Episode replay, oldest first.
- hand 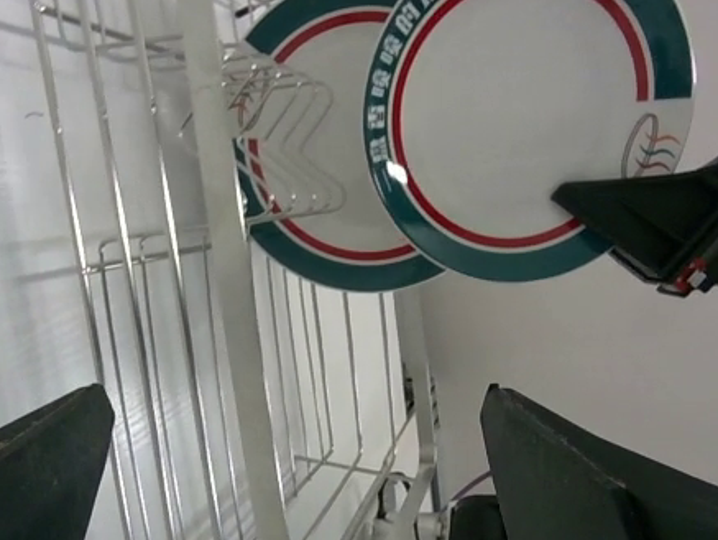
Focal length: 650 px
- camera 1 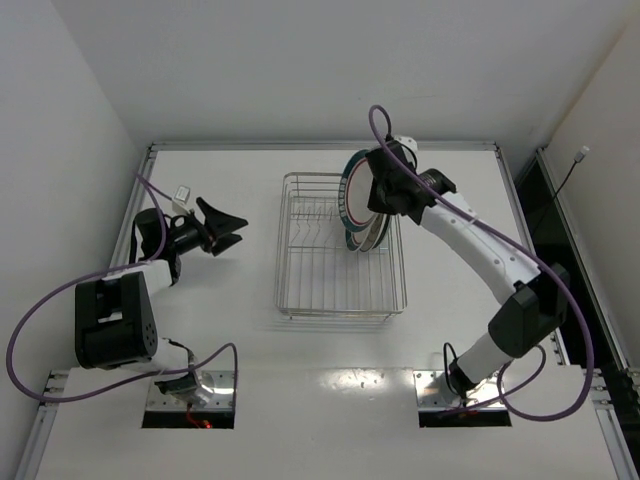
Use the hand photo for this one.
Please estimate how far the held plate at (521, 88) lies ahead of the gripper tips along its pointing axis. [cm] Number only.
26.5
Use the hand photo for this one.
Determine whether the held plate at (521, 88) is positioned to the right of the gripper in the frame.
yep
